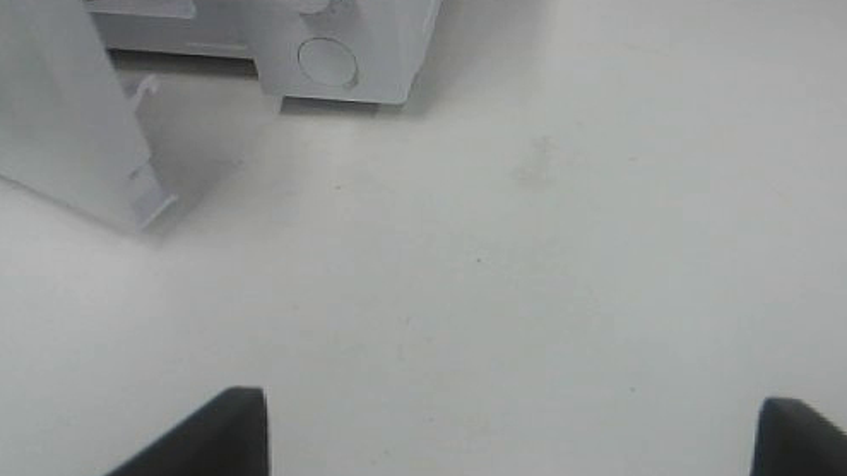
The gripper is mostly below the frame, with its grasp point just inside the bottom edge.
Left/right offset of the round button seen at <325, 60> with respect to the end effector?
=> Maybe 106 mm left.
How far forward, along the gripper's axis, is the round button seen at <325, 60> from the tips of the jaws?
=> 414 mm in the pointing direction.
